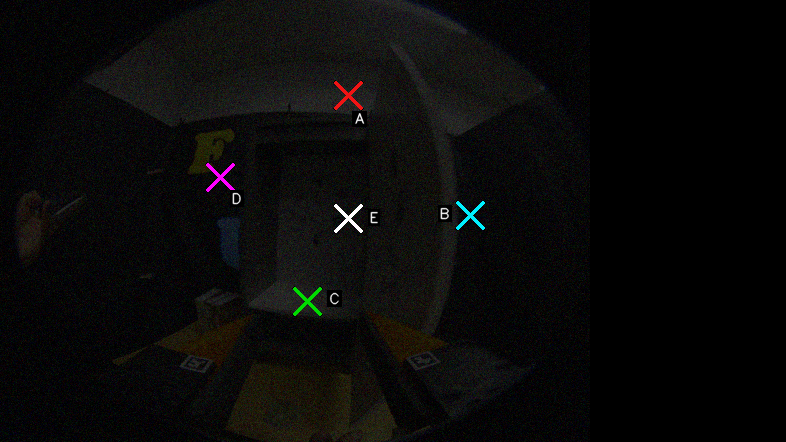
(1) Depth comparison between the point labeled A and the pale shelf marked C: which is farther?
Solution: point labeled A
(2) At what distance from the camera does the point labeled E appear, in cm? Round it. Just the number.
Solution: 74
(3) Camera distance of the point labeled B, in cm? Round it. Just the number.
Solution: 93
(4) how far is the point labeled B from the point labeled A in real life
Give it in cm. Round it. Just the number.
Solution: 119
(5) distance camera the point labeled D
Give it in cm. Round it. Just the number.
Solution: 99
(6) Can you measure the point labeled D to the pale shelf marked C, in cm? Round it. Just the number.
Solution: 81
